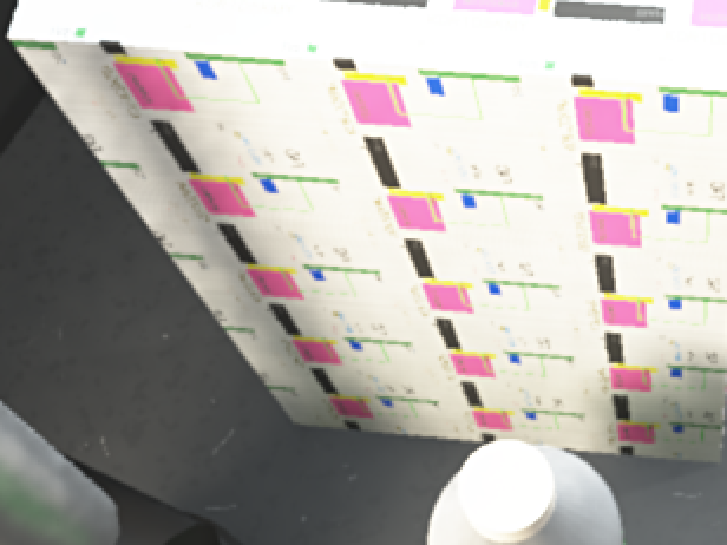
In this picture, how far from the camera is the spot at pixel (182, 286)?
around 74 cm

In this picture, how far from the camera is the box @ (423, 145)?
around 42 cm

In this picture, how far from the camera is the spot at pixel (282, 414)?
around 69 cm

In this picture, how far from the camera is the spot at pixel (461, 279)?
around 51 cm

In this picture, how far from the camera is the spot at pixel (171, 27)?
around 41 cm

In this picture, how far from the camera is the spot at pixel (50, 496)?
around 47 cm

Who's farther from the camera here, the spot at pixel (74, 79) or the spot at pixel (695, 48)?
the spot at pixel (74, 79)

What distance separates the spot at pixel (695, 48) from the box @ (423, 145)?
around 9 cm

